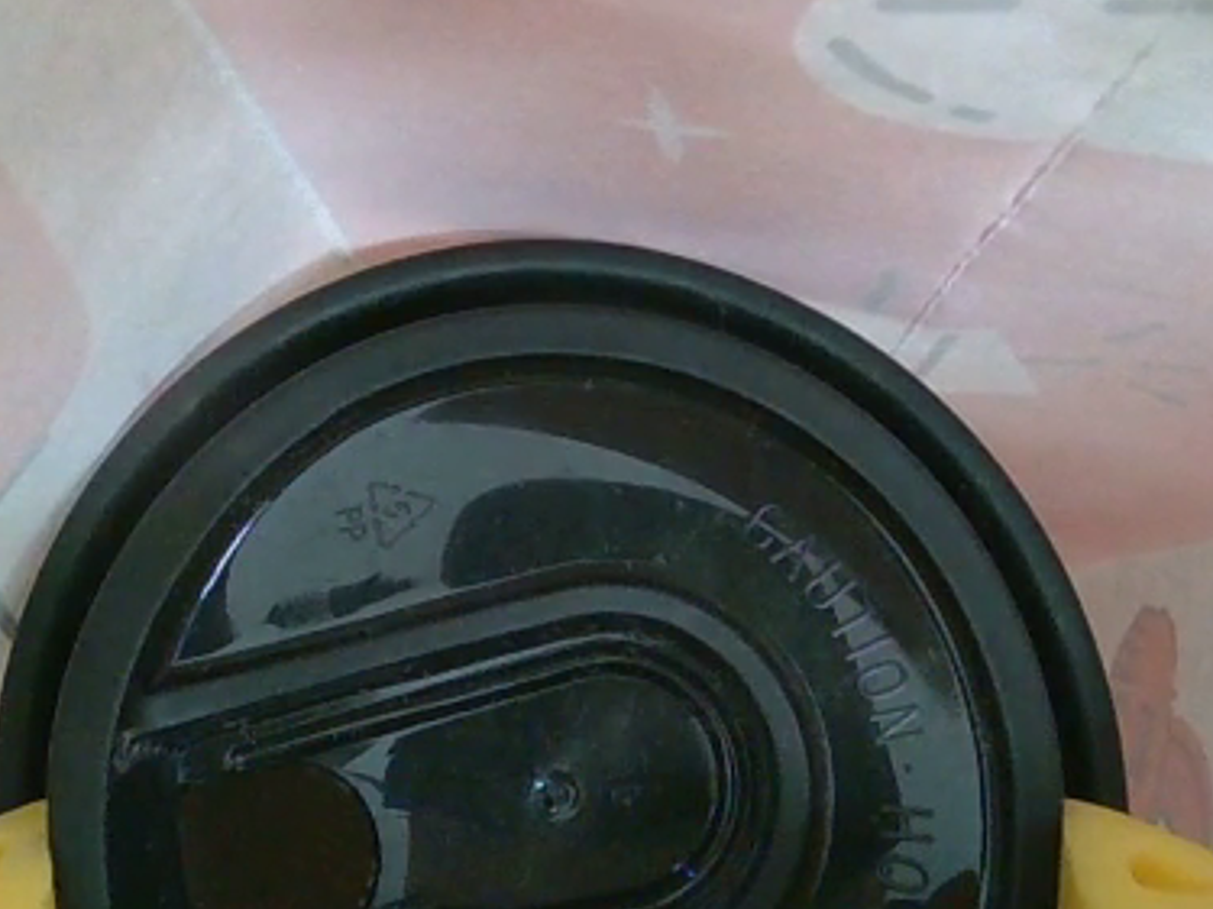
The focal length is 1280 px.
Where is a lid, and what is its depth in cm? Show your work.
Pixel: (554, 710)
Endpoints: (1, 714), (1111, 714)
Apparent size = 1111 − 1 = 1110 px
True size ≈ 8.0 cm
Distance from the camera = focal length × true size / apparent size = 1280 × 8.0 / 1110 = 9.2 cm
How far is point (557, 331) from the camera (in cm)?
9.4
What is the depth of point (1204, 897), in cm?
7.8
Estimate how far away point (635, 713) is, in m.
0.089
